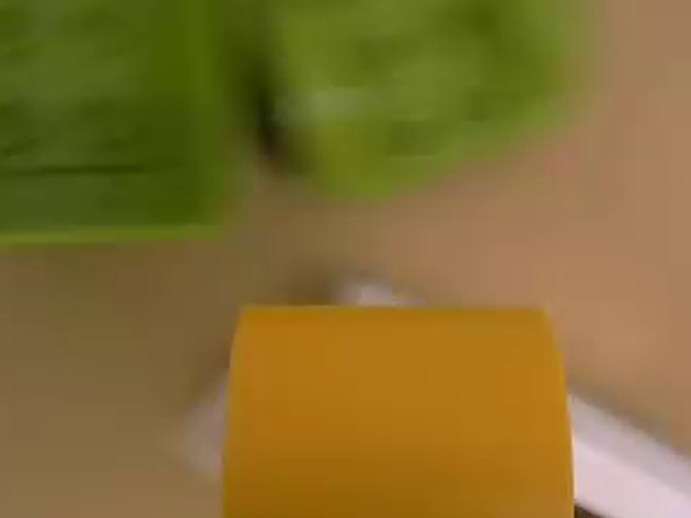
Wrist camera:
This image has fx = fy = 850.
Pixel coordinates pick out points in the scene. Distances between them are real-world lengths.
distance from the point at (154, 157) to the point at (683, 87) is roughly 4.2 inches
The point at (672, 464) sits 5.4 inches from the camera.
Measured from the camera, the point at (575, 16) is 6.9 inches away.
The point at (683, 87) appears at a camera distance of 6.9 inches.
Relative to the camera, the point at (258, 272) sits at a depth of 6.7 inches.
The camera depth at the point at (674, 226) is 6.8 inches.
